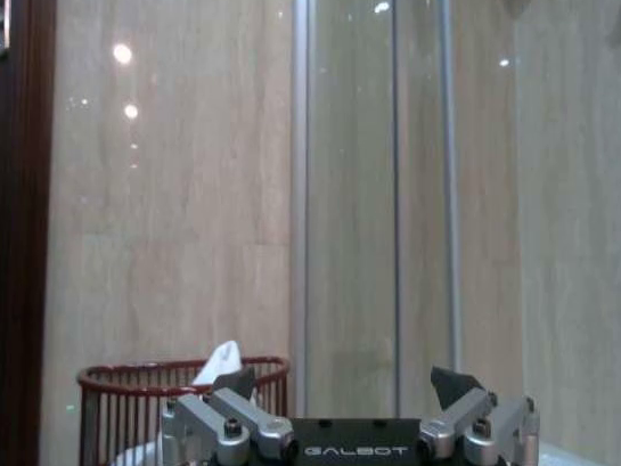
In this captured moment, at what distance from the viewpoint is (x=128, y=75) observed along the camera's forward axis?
81.3cm

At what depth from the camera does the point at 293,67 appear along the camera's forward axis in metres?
0.965

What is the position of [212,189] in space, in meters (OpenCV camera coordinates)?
(-0.222, -0.073, 0.860)

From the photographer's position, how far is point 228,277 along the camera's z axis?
85.5cm

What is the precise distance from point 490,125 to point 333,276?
82.4 cm

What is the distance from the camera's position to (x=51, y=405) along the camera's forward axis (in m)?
0.705

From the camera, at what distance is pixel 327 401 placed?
781mm

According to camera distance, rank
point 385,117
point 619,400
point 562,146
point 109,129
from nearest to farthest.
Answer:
point 385,117 < point 109,129 < point 619,400 < point 562,146

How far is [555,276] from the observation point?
3.752 feet

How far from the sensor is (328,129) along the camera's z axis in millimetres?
842

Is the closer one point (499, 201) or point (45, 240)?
point (45, 240)

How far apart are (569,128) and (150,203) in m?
1.233

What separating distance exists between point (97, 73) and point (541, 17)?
4.506 feet

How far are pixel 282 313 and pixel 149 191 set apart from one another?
1.172ft

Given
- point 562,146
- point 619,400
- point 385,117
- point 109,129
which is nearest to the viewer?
point 385,117

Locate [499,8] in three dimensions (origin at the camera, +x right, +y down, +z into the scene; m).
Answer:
(0.679, -0.603, 1.328)

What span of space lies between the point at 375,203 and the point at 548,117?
91.1cm

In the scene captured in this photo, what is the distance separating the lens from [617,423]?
0.959 meters

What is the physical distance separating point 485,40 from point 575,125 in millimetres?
366

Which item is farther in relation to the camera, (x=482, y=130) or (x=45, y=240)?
(x=482, y=130)

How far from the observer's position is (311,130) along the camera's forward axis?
0.911 m

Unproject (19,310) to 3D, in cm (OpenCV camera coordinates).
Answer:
(-52.6, 10.6, 68.5)

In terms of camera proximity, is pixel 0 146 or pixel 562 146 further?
pixel 562 146
